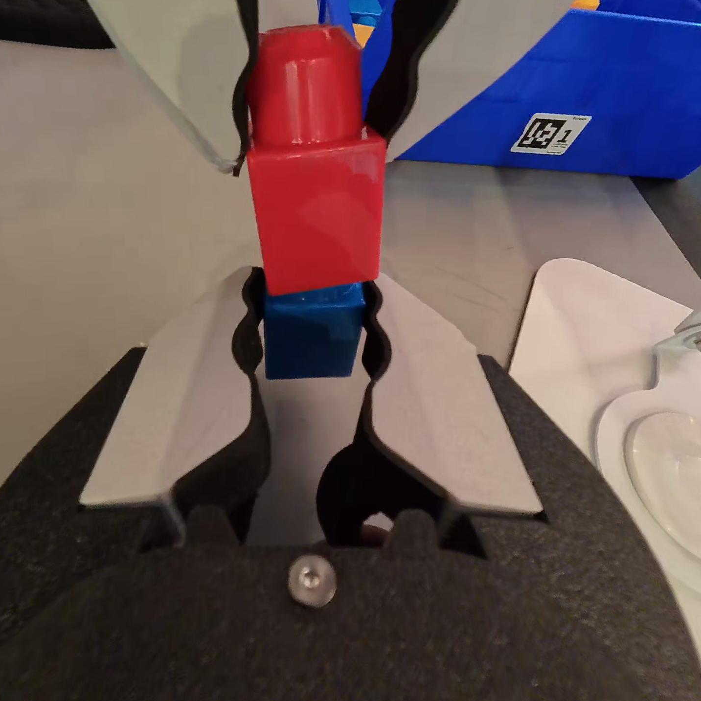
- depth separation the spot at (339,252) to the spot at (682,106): 158 mm.
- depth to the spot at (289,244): 94 mm.
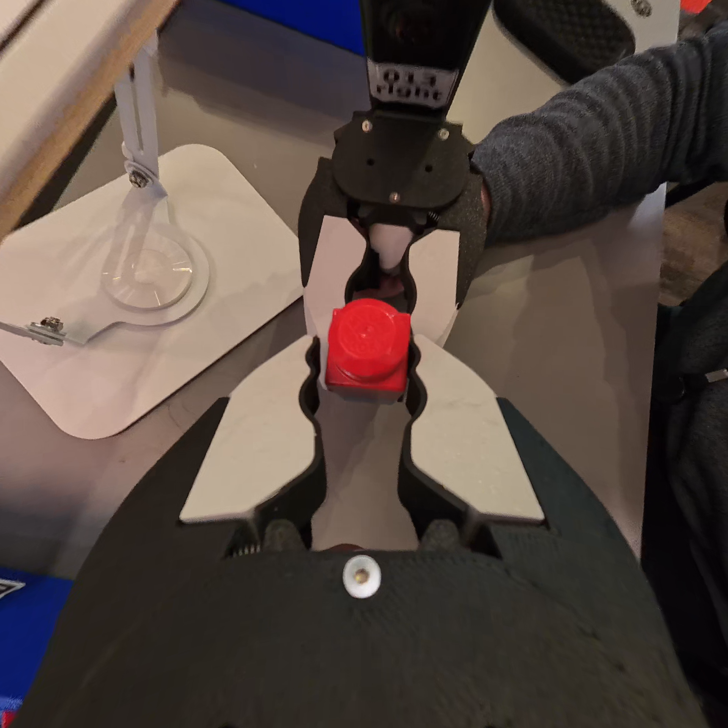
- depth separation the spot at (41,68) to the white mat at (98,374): 144 mm.
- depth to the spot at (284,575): 49 mm.
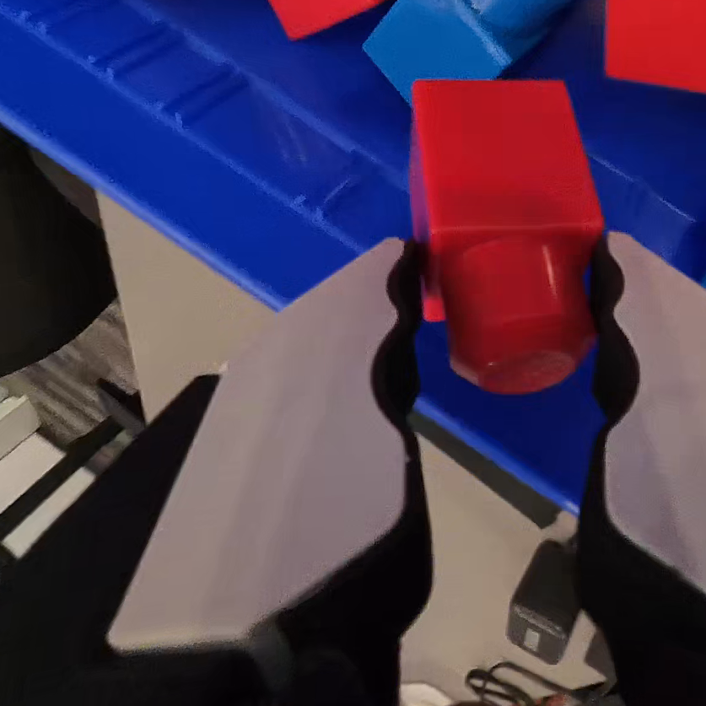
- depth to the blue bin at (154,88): 198 mm.
